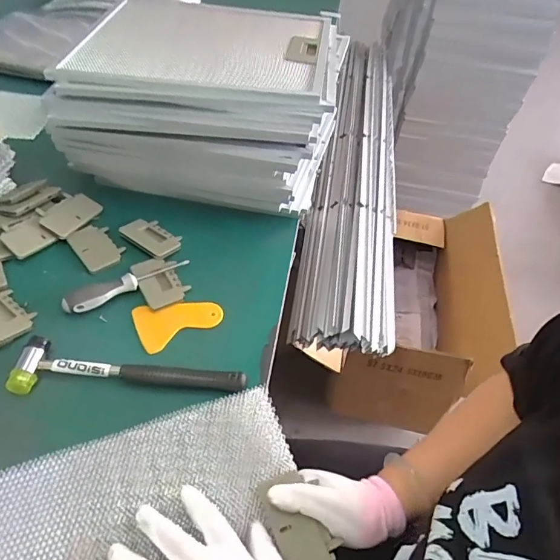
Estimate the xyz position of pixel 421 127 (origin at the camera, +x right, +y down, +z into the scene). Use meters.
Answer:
(0.473, -0.508, 1.485)

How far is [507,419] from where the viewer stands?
0.425m

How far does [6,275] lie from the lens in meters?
0.566

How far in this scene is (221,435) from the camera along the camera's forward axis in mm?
448

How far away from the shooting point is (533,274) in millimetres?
1697

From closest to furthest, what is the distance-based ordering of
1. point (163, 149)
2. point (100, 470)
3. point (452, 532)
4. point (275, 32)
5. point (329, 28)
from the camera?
point (452, 532), point (100, 470), point (163, 149), point (329, 28), point (275, 32)

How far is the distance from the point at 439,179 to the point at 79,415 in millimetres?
1438

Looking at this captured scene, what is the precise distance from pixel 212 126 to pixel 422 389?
654 millimetres

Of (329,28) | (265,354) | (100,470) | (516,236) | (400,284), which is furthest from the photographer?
(516,236)

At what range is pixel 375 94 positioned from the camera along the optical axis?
1.297m

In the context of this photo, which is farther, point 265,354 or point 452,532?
point 265,354

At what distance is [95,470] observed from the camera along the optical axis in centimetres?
41.9

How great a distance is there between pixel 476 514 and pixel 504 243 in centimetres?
164.4

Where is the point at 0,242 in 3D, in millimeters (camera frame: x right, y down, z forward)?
(-364, -49, 581)

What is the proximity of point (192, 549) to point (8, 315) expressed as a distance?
344 millimetres

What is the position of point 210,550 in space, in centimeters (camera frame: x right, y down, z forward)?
(-5.7, 22.0, 36.1)

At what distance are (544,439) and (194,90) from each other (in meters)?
0.494

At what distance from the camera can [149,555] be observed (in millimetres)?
376

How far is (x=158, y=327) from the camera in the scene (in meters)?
0.529

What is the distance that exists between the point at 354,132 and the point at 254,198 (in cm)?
56.5

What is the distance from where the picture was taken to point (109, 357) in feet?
1.660

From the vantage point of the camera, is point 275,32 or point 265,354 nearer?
point 265,354

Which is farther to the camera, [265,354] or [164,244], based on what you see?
[164,244]
